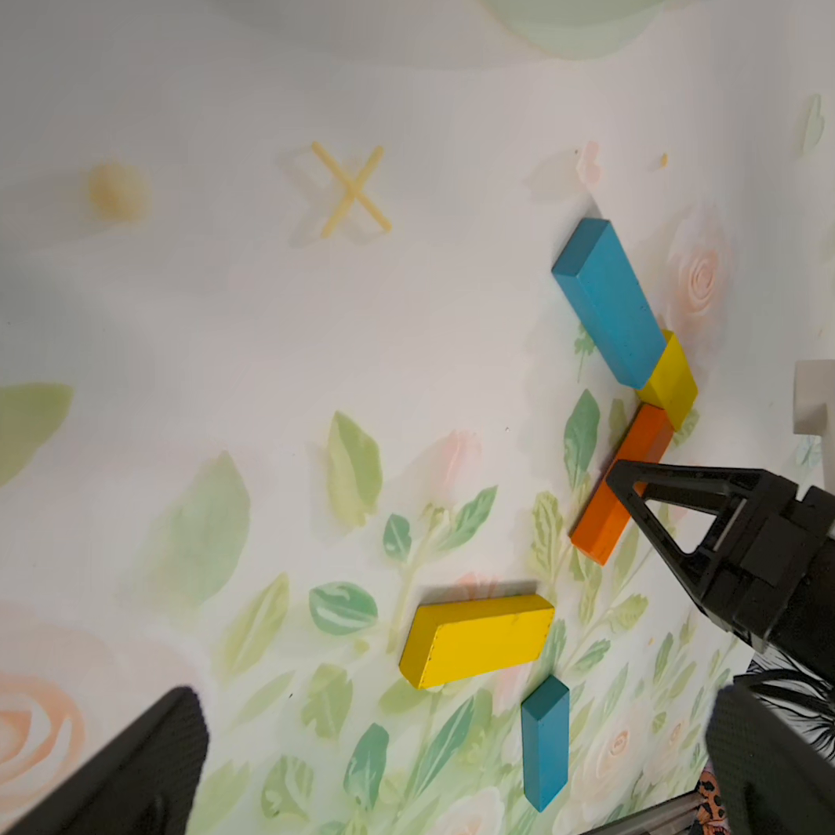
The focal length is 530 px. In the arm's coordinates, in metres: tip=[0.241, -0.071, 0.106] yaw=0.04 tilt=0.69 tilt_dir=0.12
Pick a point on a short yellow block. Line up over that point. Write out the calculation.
Short yellow block: at (670, 390)
Going straight down, the gripper lands at: (265, 486)
Gap right in the picture ≈ 0.225 m
Gap up in the picture ≈ -0.023 m, after correcting for the viewing angle (in raw pixels, the point is above the landing spot)
Picture right, in the arm's axes = (cos(yaw), sin(yaw)) = (cos(0.04), sin(0.04)) = (0.999, 0.040)
Picture up, in the arm's axes = (-sin(yaw), cos(yaw)) = (-0.040, 0.999)
Move = gap right * picture right + gap up * picture up = 0.225 * (0.999, 0.040) + (-0.023) * (-0.040, 0.999) = (0.226, -0.014) m
Goal = tip + move = (0.241, -0.071) + (0.226, -0.014) = (0.467, -0.085) m
Distance to move = sqrt(0.226^2 + (-0.014)^2) = 0.226 m
Lined up to begin with (within 0.02 m)? 0.226 >= 0.02, so no
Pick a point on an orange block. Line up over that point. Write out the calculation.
Orange block: at (602, 524)
Going straight down, the gripper lands at: (265, 486)
Gap right in the picture ≈ 0.171 m
Gap up in the picture ≈ -0.083 m
Picture right, in the arm's axes = (cos(yaw), sin(yaw)) = (cos(0.04), sin(0.04)) = (0.999, 0.040)
Picture up, in the arm's axes = (-sin(yaw), cos(yaw)) = (-0.040, 0.999)
Move = gap right * picture right + gap up * picture up = 0.171 * (0.999, 0.040) + (-0.083) * (-0.040, 0.999) = (0.174, -0.076) m
Goal = tip + move = (0.241, -0.071) + (0.174, -0.076) = (0.415, -0.147) m
Distance to move = sqrt(0.174^2 + (-0.076)^2) = 0.190 m
Lined up to begin with (within 0.02 m)? 0.190 >= 0.02, so no
